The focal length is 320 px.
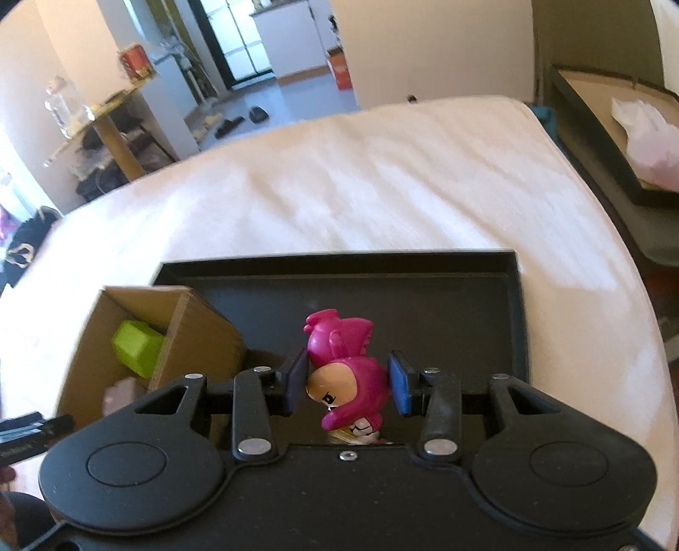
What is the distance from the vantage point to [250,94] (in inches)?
93.58

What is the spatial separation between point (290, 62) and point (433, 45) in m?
1.539

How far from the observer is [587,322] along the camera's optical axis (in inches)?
8.39

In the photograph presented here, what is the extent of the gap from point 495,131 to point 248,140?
0.483 m

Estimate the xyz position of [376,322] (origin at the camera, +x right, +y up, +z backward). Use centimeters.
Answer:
(2.4, -3.7, -26.8)

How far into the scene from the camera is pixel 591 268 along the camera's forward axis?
24.1cm

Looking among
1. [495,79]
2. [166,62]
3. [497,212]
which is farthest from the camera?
[166,62]

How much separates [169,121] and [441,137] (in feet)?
5.667

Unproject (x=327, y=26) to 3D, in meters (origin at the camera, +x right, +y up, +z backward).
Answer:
(-0.155, 1.917, -1.843)

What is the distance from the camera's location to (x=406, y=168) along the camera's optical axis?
1.322 feet

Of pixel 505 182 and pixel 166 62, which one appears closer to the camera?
pixel 505 182

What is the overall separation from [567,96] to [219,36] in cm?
317.0

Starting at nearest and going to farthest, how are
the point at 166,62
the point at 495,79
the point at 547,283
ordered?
the point at 547,283, the point at 495,79, the point at 166,62

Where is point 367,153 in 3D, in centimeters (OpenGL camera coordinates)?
(2.8, 18.7, -44.7)

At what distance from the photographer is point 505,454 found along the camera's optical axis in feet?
0.165

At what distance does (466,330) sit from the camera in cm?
24.4

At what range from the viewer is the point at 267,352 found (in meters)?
0.277

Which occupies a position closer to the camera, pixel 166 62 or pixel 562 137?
pixel 562 137

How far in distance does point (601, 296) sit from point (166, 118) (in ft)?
6.602

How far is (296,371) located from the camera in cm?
10.5

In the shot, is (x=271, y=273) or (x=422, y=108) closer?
(x=271, y=273)

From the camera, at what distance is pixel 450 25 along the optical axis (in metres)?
0.983

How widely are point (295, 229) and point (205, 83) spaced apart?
312.2 centimetres
